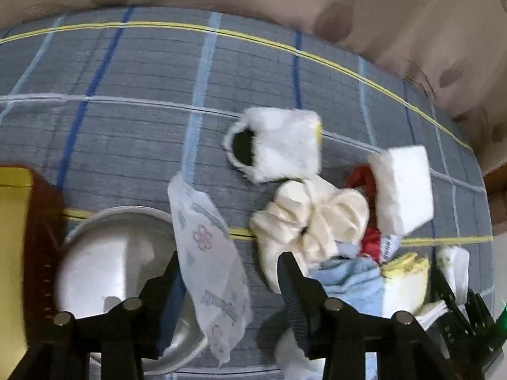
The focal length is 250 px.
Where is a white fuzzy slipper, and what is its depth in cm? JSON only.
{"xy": [277, 149], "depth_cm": 18.0}
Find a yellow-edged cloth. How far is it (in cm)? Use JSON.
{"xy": [407, 281], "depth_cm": 17.7}
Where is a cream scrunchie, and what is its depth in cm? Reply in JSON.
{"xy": [311, 223], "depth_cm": 17.8}
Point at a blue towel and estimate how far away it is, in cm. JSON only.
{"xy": [351, 275], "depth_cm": 15.9}
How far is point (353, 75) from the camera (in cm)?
27.5
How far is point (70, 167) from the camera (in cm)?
16.9
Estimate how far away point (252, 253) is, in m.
0.184
